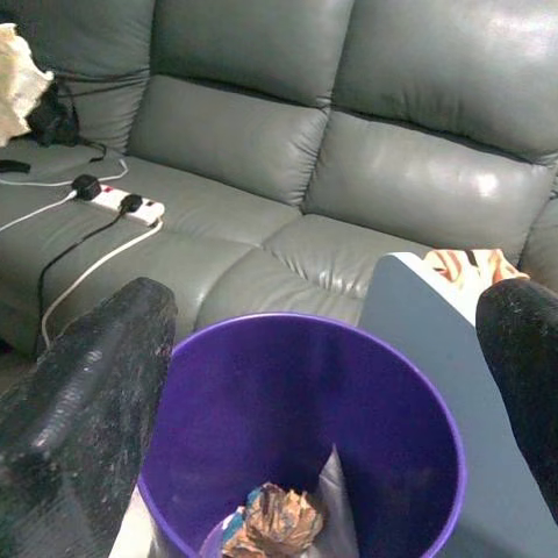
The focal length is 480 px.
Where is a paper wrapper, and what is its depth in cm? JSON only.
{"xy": [278, 526], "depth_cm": 57.0}
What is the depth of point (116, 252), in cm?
84.3
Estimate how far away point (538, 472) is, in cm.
8.0
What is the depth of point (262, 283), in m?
0.824
